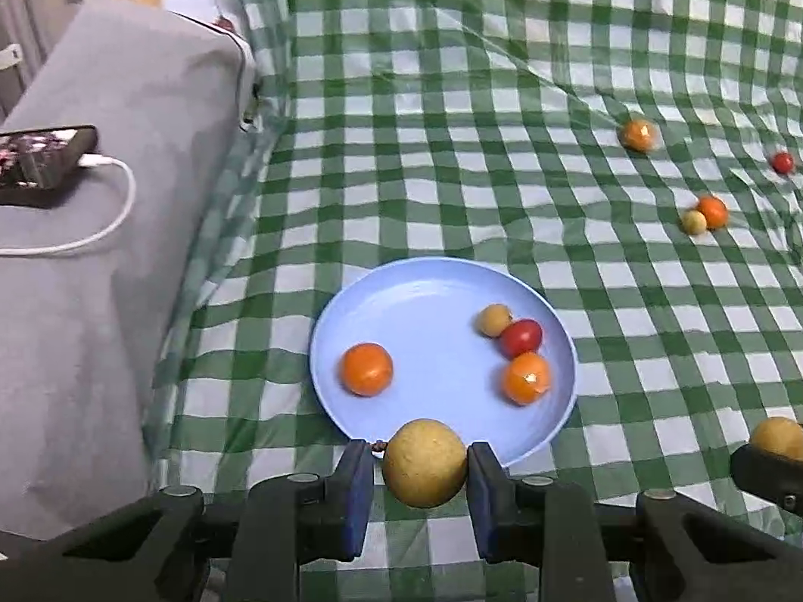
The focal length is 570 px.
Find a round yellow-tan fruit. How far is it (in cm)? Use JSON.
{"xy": [424, 462], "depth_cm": 14.0}
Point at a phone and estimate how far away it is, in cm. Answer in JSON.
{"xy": [7, 167], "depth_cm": 30.4}
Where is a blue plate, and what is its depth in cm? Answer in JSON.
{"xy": [431, 298], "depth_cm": 47.0}
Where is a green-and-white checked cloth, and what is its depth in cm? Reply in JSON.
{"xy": [589, 3], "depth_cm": 64.1}
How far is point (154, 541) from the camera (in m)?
0.07
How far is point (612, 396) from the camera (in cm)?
42.4
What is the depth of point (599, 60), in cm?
68.3
